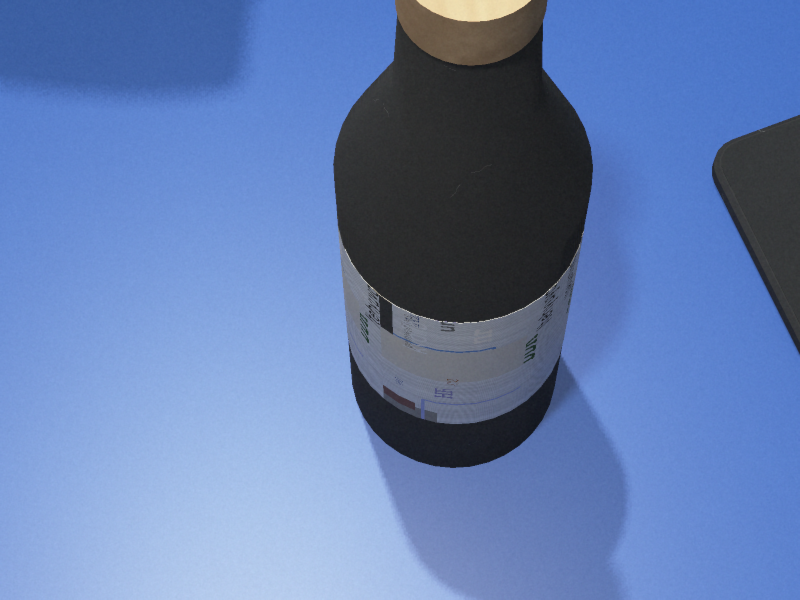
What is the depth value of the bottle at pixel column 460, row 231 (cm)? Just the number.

44.9

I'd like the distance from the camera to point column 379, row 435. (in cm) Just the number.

59.3

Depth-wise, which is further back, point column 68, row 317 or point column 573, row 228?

point column 68, row 317

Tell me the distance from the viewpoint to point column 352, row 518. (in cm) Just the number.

58.5

